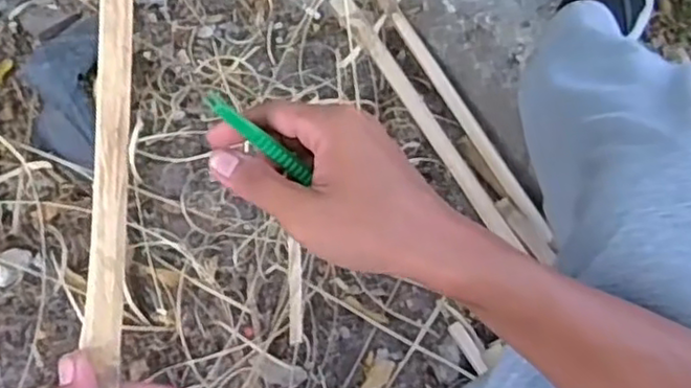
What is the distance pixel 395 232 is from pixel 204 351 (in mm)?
556

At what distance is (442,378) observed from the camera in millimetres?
849

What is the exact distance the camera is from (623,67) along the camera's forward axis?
23.44 inches

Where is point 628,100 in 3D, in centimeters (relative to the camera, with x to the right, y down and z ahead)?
(20.7, -6.9, 51.0)

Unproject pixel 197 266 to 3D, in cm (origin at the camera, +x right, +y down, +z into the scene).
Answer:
(-17.6, 8.4, 85.5)

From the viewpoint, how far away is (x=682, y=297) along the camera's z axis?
0.410m

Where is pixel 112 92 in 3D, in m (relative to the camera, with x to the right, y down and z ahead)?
(-0.124, -0.055, 0.379)

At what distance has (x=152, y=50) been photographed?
2.903 feet

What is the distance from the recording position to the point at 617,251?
41.7 centimetres

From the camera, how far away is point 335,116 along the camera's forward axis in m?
0.362

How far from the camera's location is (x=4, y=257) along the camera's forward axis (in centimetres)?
83.4

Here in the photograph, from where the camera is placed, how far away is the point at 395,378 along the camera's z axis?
2.810 ft

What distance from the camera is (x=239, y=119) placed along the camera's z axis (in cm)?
36.8
